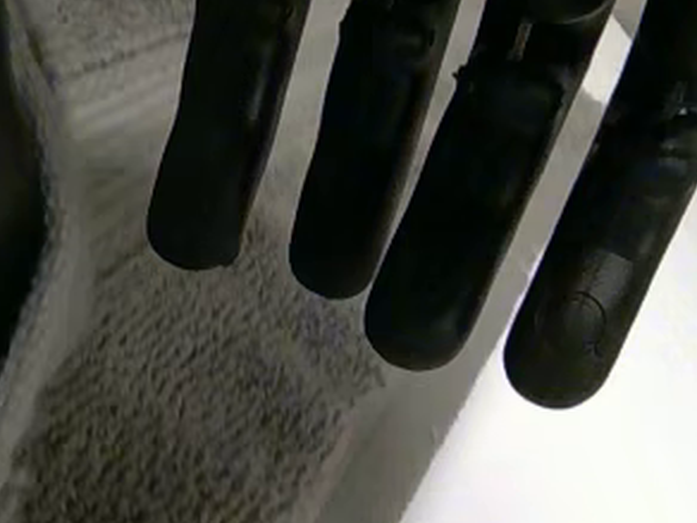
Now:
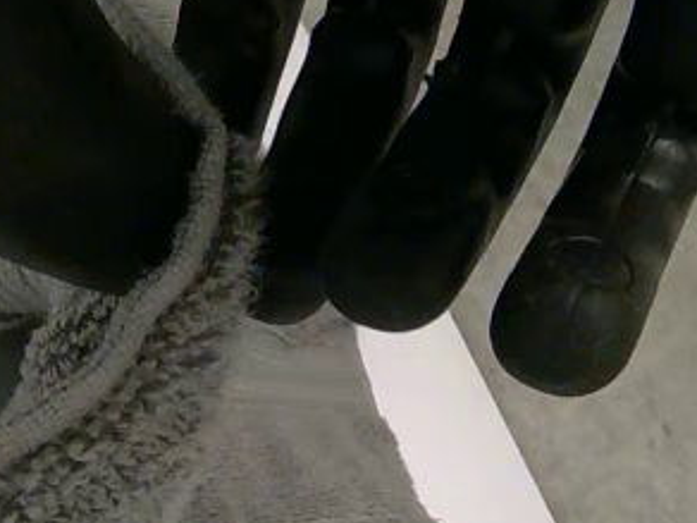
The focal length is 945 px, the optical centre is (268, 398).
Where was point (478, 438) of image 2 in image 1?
out of view
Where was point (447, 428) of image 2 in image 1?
out of view
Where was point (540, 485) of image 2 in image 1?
out of view
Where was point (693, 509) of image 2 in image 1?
out of view
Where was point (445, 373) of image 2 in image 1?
out of view
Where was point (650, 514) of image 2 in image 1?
out of view
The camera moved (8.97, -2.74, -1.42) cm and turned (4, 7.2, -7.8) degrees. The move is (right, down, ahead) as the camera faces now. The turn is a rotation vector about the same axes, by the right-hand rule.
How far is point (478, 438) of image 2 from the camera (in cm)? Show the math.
In image 1: out of view, so can't triangulate
Depth by eye ≈ 56.5 cm
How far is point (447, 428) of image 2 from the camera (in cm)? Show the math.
In image 1: out of view, so can't triangulate
Depth by eye ≈ 54.3 cm
